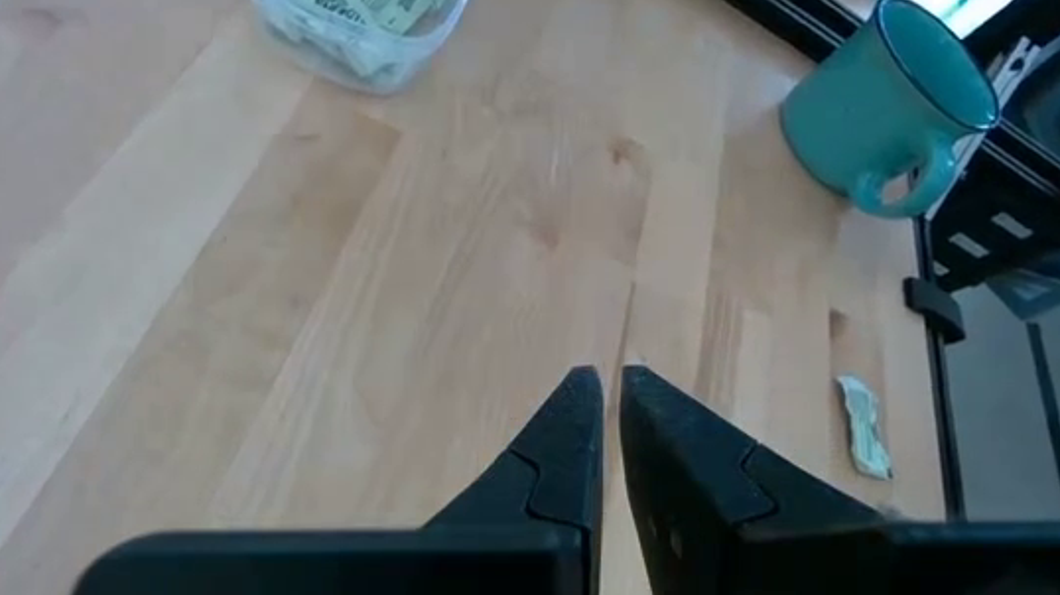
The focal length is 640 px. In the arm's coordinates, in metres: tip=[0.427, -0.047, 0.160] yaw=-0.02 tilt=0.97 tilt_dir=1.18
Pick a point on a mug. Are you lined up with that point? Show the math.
Mug: pixel (889, 105)
Spot straight below the gripper: (370, 523)
Offset right in the image ≈ 0.270 m
Offset up in the image ≈ 0.254 m
Image right, in the arm's axes = (cos(yaw), sin(yaw)) = (cos(-0.02), sin(-0.02)) = (1.000, -0.020)
Image up, in the arm's axes = (-sin(yaw), cos(yaw)) = (0.020, 1.000)
Move = offset right · image right + offset up · image up = 0.270 · (1.000, -0.020) + 0.254 · (0.020, 1.000) = (0.275, 0.249) m
Target = tip + move = (0.427, -0.047) + (0.275, 0.249) = (0.702, 0.202) m
Distance to move = √(0.275² + 0.249²) = 0.371 m
Lined up (within 0.02 m)? 0.371 ≥ 0.02, so no
